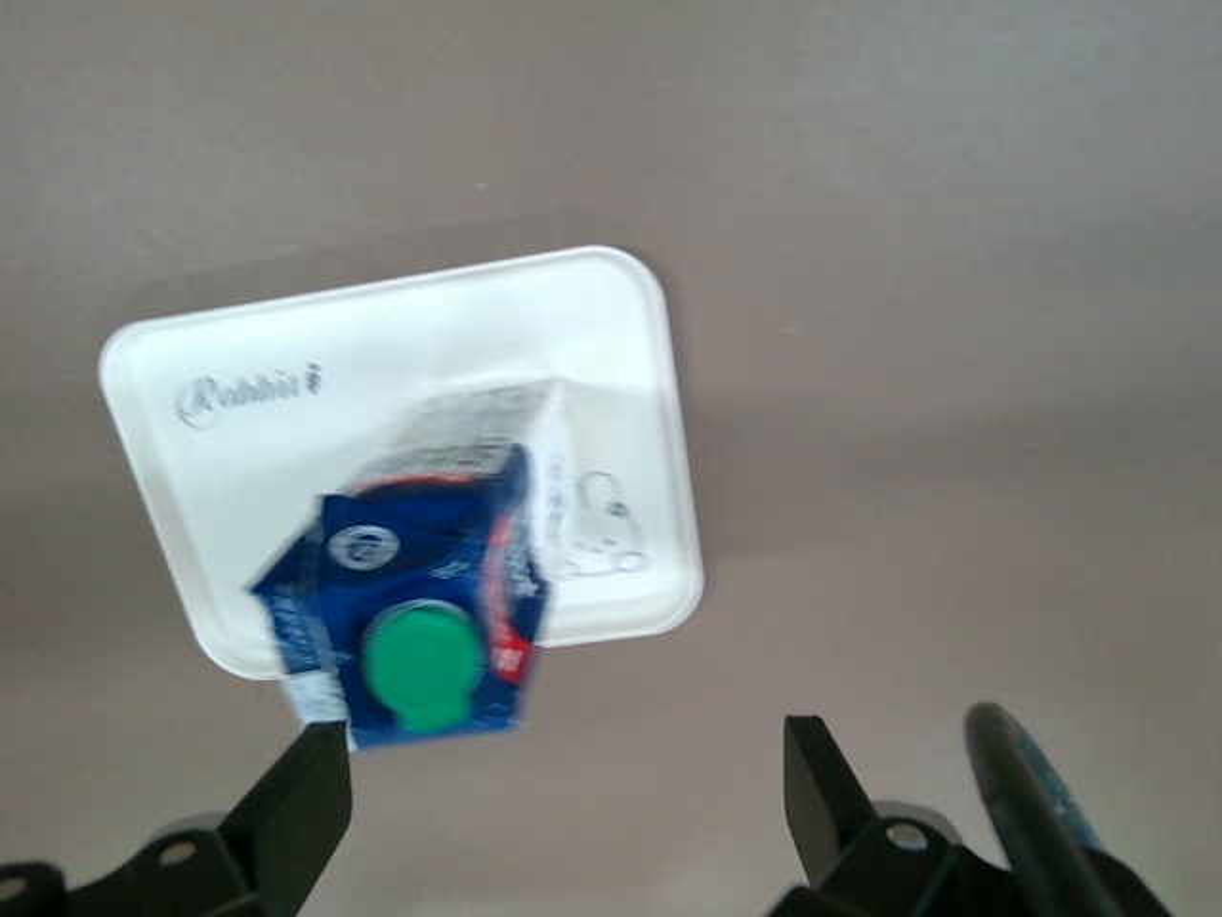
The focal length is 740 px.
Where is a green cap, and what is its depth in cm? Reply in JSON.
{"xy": [422, 658], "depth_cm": 21.1}
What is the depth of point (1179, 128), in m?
0.35
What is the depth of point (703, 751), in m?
0.47
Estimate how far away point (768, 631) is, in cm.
43.8
